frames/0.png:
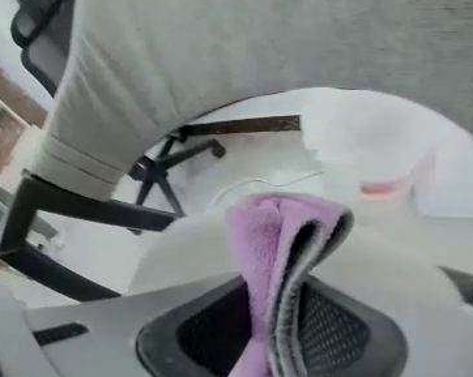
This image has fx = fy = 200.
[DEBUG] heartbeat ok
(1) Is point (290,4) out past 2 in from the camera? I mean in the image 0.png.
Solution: Yep
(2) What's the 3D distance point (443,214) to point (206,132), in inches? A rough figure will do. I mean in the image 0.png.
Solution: ~47 in
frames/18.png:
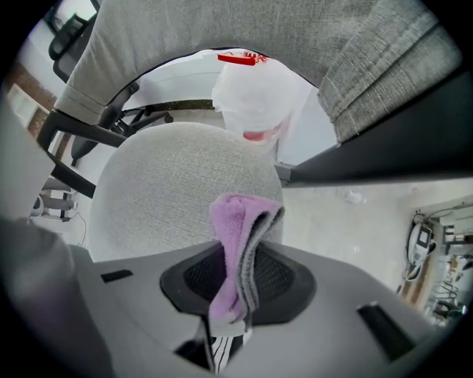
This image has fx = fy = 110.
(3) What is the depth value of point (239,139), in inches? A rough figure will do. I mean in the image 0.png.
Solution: ~40 in
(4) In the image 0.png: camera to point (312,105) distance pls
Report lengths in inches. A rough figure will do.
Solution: ~13 in
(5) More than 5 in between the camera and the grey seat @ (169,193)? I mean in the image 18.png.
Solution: Yep
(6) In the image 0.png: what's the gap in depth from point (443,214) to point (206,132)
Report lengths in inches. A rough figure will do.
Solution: ~31 in
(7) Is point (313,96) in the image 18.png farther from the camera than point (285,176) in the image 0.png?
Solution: Nope
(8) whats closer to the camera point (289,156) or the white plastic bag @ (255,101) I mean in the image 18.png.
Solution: The white plastic bag @ (255,101)
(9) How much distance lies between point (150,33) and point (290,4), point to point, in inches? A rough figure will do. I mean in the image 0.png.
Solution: ~5 in
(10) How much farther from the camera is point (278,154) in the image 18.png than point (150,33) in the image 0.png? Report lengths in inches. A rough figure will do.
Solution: 17 in
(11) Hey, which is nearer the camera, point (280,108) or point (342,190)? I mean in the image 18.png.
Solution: Point (280,108)
